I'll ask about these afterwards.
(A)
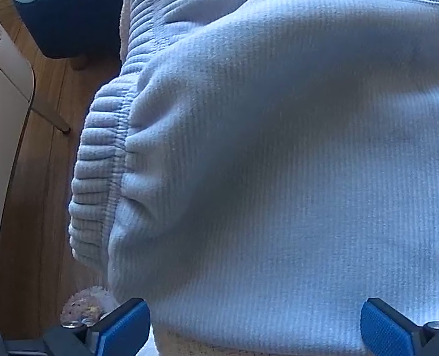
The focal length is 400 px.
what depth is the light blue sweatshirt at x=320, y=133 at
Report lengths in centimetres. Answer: 18 cm
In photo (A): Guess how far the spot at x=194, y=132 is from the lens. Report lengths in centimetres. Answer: 16 cm
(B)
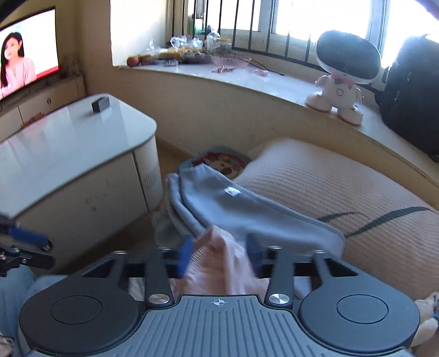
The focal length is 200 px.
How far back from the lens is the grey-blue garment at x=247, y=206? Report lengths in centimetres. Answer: 35 cm
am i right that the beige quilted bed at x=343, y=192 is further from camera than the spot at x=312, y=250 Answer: yes
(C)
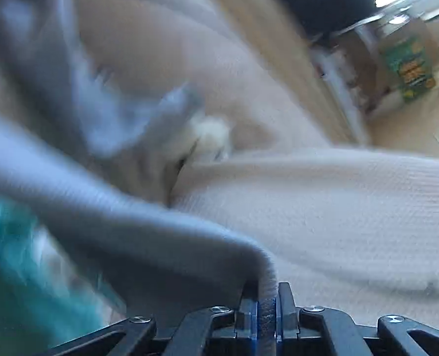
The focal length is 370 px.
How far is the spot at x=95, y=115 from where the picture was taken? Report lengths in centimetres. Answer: 39 cm
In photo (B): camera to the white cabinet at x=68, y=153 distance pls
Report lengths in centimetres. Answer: 43 cm
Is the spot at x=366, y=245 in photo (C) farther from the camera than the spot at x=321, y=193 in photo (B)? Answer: no
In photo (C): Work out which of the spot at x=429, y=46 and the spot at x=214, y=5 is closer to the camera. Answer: the spot at x=214, y=5
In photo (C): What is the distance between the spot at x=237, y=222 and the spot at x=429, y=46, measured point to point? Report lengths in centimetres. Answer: 101 cm
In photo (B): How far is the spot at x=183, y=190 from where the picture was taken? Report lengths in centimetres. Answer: 34 cm
